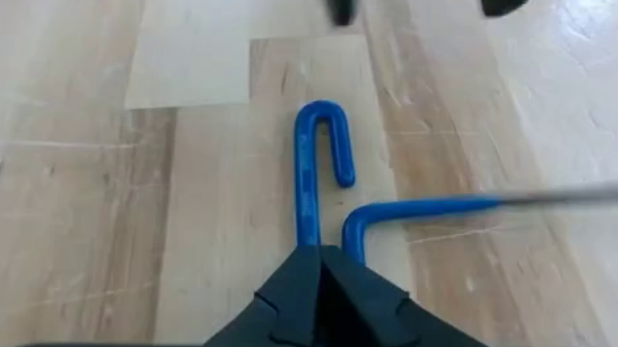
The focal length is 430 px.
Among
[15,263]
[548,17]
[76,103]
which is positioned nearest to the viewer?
[15,263]

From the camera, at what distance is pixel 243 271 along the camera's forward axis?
0.281 feet

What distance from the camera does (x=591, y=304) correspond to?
0.088 m

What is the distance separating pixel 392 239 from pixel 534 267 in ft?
0.098

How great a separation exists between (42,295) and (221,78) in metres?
0.065

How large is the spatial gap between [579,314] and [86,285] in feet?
0.328

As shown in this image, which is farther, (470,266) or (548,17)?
(548,17)

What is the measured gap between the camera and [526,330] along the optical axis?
0.278 ft

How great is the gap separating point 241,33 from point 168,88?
0.026m

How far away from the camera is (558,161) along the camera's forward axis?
4.09 inches

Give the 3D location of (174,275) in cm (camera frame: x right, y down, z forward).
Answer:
(-2.8, 2.1, 8.5)

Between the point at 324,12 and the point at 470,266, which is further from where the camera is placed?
the point at 324,12

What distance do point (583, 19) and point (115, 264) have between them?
13.9cm

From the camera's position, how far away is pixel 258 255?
0.285 ft

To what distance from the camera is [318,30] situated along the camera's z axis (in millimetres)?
119

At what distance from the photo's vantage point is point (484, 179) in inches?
3.91

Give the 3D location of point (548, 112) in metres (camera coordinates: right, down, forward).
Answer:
(0.059, -0.015, 0.110)

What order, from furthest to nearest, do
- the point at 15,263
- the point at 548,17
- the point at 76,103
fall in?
the point at 548,17 > the point at 76,103 > the point at 15,263

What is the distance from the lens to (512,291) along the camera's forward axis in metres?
0.088

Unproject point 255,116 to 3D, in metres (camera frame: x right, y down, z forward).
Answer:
(-0.013, -0.014, 0.103)

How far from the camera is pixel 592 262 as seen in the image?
9.3 centimetres

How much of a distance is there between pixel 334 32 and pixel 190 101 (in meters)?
0.044
